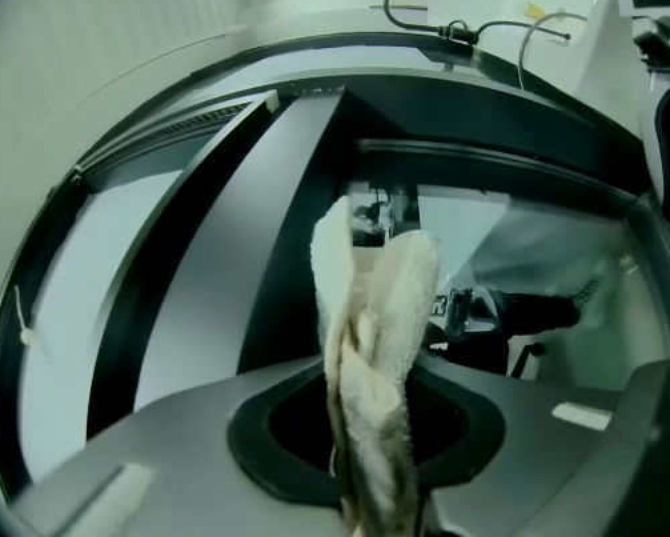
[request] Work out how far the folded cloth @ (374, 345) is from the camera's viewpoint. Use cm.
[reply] The camera is 8.2 centimeters from the folded cloth @ (374, 345).
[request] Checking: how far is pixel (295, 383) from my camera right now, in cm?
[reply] Somewhere near 6.7 centimeters.
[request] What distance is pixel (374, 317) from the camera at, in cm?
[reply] 8.4 centimeters, roughly.
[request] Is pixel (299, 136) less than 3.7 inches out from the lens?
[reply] no
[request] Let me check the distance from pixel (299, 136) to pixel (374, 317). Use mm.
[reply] It comes to 166 millimeters.
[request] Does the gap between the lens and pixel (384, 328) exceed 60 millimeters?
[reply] yes
